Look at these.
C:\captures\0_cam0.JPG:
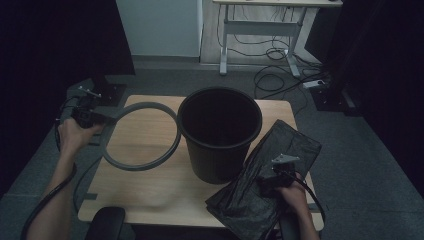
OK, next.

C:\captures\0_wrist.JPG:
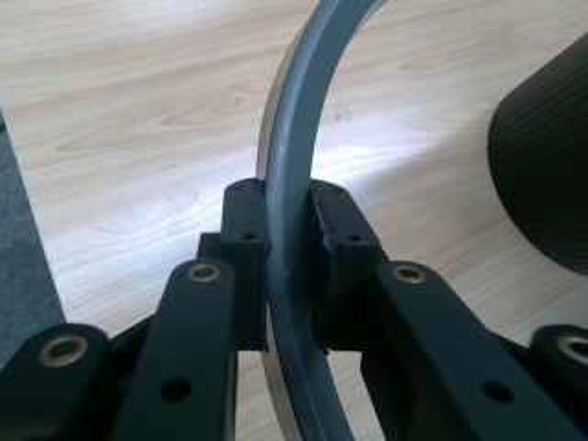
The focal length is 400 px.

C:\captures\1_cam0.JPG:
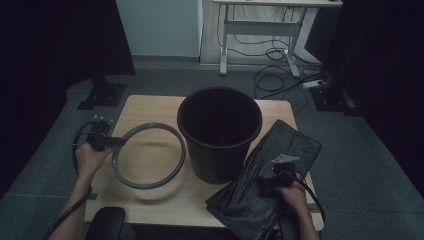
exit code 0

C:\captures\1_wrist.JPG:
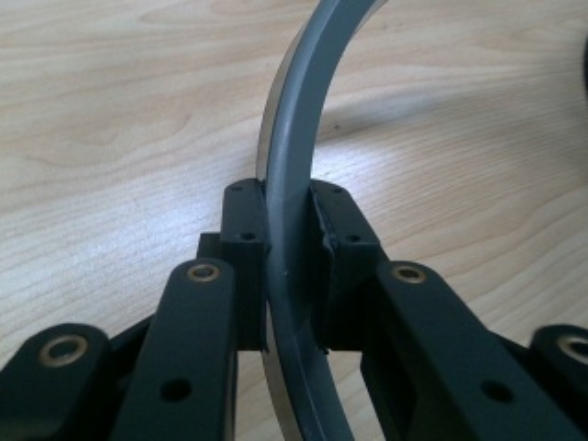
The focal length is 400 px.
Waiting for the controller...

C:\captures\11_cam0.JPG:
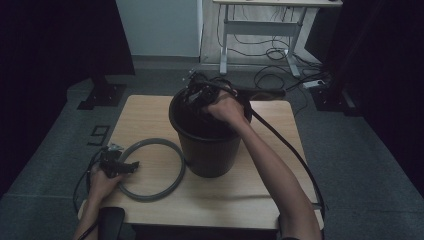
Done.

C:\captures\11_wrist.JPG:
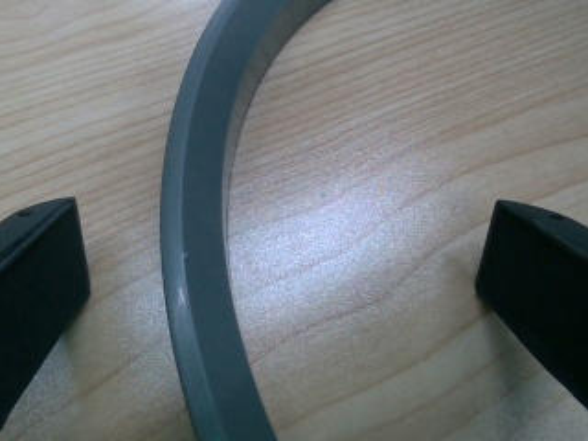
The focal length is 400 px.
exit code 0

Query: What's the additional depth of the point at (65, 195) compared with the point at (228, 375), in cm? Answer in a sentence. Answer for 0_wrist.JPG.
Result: The distance from the camera to the point at (65, 195) exceeds that to the point at (228, 375) by 20.5 cm.
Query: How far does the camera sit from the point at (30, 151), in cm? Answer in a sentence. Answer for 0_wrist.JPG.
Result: Relative to the camera, the point at (30, 151) sits at a depth of 25.9 cm.
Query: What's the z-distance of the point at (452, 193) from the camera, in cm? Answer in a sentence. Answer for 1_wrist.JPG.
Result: The z-distance from the camera to the point at (452, 193) is 22.6 cm.
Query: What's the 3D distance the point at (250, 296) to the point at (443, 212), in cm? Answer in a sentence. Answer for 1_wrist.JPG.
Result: Between the point at (250, 296) and the point at (443, 212), the distance is 16.6 cm.
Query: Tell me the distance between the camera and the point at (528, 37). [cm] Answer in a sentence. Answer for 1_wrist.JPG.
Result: The point at (528, 37) sits 27.8 cm from the camera.
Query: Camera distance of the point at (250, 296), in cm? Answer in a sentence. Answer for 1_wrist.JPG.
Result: The point at (250, 296) has a depth from the camera of 8.2 cm.
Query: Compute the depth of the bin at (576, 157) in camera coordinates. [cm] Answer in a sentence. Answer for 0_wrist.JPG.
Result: The range from the camera to the bin at (576, 157) is 29.5 cm.
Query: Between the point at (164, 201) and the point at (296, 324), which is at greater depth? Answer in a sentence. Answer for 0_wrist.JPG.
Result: Of the two, the point at (164, 201) and the point at (296, 324), the farther is the point at (164, 201).
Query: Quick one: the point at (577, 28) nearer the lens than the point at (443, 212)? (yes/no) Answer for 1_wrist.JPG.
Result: no
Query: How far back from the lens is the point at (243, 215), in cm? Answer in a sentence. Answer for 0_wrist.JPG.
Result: The estimated depth of the point at (243, 215) from the camera is 8.8 cm.
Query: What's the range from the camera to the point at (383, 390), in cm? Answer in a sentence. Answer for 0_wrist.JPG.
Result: From where the picture was taken, the point at (383, 390) is about 7.8 cm away.
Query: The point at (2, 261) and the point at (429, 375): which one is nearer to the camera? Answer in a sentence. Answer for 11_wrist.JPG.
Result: Of the point at (2, 261) and the point at (429, 375), the shallower in depth is the point at (2, 261).
